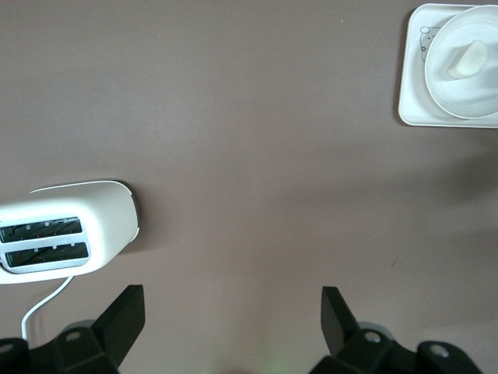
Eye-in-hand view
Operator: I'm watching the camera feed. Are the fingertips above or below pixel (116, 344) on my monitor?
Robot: Above
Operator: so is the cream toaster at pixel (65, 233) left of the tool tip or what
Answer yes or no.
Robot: Yes
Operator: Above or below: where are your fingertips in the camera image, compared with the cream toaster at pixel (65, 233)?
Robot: Below
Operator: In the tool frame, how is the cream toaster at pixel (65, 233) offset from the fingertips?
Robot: Left 29.4 cm, down 3.7 cm and forward 32.3 cm
